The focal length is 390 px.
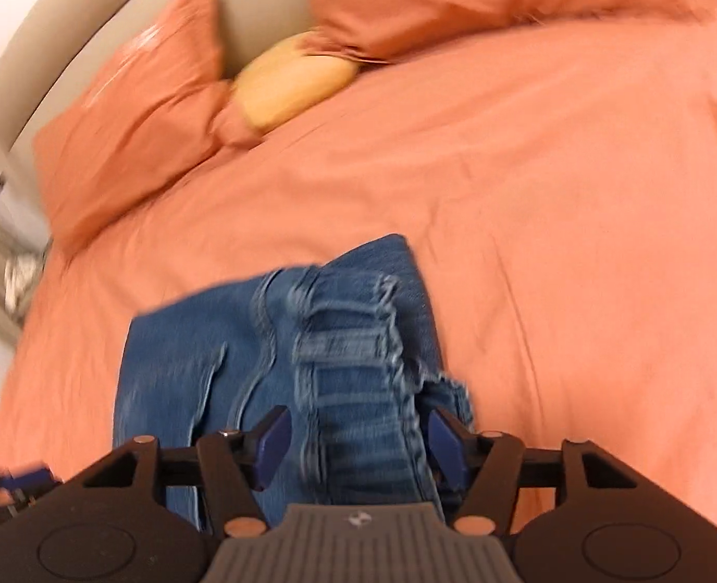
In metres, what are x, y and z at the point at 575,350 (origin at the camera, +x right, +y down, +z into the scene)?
(0.135, 0.034, 0.213)

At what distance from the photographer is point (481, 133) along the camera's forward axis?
0.351 m

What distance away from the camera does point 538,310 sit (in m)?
0.237

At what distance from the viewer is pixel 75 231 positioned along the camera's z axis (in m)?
0.667

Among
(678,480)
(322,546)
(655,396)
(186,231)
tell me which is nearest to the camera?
(322,546)

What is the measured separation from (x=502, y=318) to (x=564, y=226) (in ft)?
0.297

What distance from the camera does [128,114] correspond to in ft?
1.811

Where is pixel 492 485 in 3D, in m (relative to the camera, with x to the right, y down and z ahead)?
(0.027, 0.038, 0.067)

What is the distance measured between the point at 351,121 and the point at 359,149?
0.257ft

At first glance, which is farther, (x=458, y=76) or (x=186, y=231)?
(x=186, y=231)

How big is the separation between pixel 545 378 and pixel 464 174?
0.199m

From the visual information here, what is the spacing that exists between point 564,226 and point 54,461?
688 millimetres

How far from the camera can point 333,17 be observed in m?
0.526

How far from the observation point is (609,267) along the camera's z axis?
0.745 ft

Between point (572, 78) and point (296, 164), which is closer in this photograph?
point (572, 78)

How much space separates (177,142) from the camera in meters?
0.571

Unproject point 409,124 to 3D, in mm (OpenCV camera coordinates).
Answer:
(57, -192, 412)

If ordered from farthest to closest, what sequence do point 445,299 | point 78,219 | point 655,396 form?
point 78,219
point 445,299
point 655,396

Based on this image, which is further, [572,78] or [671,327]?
[572,78]

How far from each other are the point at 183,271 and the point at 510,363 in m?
0.398

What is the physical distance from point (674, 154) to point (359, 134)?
345 mm

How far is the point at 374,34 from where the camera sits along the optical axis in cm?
51.3

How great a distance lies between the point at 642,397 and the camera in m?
0.179
